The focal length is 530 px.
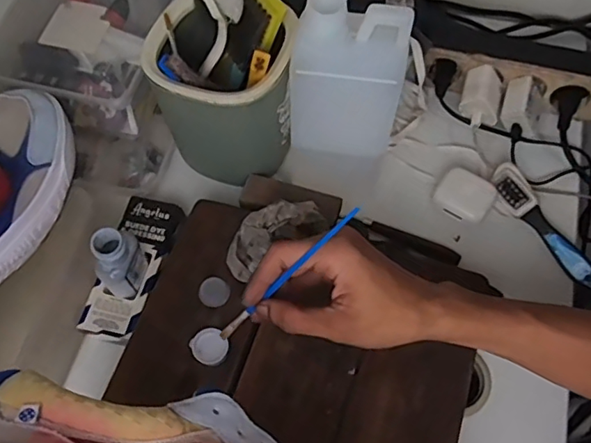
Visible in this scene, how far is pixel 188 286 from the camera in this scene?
48.3 centimetres

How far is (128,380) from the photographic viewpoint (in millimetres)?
436

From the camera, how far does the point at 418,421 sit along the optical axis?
0.423 m

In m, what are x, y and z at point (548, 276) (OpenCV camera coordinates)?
(0.248, 0.055, 0.529)

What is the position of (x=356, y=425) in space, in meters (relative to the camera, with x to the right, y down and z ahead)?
(0.048, 0.165, 0.418)

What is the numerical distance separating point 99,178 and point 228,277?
196 millimetres

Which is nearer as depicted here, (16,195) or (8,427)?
(8,427)

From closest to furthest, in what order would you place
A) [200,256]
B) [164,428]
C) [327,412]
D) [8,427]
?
[8,427] < [164,428] < [327,412] < [200,256]

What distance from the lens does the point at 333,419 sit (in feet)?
1.374

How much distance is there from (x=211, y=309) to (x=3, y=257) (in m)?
0.170

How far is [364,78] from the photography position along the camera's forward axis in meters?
0.410

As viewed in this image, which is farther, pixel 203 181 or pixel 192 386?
pixel 203 181

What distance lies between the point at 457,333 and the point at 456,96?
0.335m

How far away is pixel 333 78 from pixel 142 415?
0.910 ft

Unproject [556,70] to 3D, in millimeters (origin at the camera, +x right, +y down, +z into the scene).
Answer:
(264, -151, 566)

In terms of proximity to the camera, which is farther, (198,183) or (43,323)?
(198,183)

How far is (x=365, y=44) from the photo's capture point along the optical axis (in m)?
0.410

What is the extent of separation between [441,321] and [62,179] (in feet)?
1.039

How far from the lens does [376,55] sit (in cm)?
41.0

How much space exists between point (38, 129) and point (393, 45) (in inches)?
11.01

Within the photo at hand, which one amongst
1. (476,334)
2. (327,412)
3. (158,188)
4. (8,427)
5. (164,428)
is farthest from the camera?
(158,188)

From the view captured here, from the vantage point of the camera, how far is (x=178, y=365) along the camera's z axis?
442mm

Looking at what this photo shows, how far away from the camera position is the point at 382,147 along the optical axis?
0.475m
